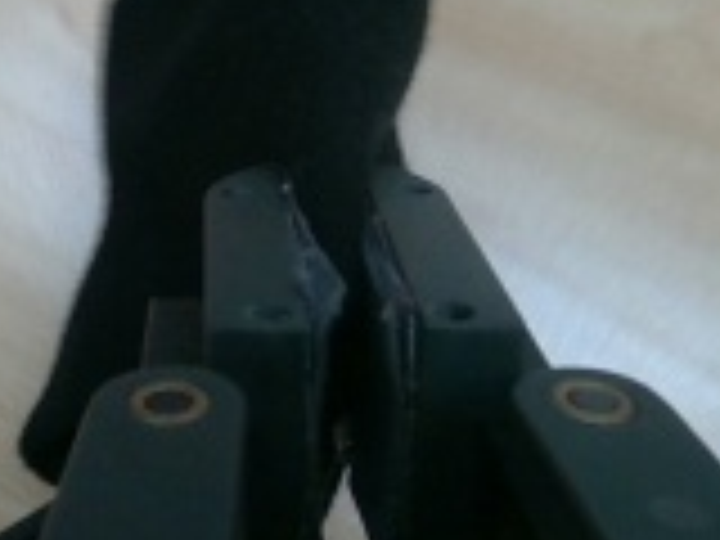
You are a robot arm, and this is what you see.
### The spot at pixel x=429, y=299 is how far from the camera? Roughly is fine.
8 centimeters

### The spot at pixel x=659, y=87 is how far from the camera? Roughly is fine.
22 centimeters

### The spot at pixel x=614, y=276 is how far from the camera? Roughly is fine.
21 centimeters

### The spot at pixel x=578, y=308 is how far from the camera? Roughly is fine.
21 centimeters

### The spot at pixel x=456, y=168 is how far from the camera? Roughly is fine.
21 centimeters

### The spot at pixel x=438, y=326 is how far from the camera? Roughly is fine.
8 centimeters

